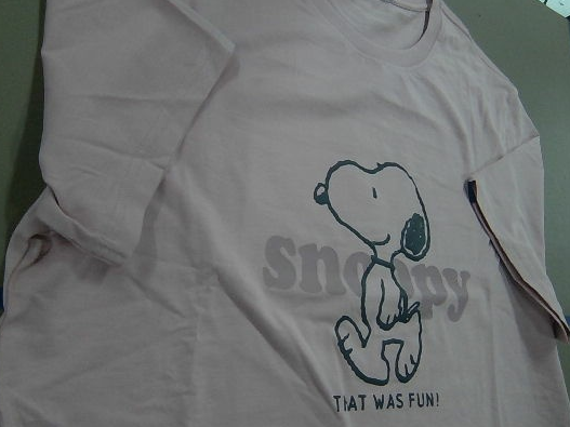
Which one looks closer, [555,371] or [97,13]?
[97,13]

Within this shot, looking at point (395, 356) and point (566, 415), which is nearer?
point (395, 356)

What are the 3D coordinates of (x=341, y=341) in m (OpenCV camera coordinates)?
(0.038, 0.087, 0.343)

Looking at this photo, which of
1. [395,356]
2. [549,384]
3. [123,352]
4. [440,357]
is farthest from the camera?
[549,384]

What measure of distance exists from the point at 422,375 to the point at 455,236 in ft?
0.421

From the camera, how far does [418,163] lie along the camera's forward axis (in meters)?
0.435

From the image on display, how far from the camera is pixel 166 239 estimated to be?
0.935 feet

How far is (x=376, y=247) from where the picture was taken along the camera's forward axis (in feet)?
1.260

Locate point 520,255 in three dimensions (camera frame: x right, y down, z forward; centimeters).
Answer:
(22.3, 4.0, 48.7)

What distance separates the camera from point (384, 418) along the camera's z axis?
0.351 meters

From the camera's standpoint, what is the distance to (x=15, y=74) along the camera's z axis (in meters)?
0.256

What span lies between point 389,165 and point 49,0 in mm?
269

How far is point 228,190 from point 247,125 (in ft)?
0.162

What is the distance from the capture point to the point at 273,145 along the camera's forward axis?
34.6 cm

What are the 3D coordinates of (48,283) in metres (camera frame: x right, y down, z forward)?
(-0.116, 0.035, 0.243)

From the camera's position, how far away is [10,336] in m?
0.227

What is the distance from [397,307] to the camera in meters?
0.381

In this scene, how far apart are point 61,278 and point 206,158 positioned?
11.3 centimetres

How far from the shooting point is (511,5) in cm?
60.3

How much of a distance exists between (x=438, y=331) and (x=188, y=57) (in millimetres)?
279

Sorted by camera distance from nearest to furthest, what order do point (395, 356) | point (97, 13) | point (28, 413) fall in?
1. point (28, 413)
2. point (97, 13)
3. point (395, 356)

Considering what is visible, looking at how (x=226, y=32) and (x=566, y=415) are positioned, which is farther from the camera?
(x=566, y=415)

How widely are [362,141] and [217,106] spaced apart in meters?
0.129
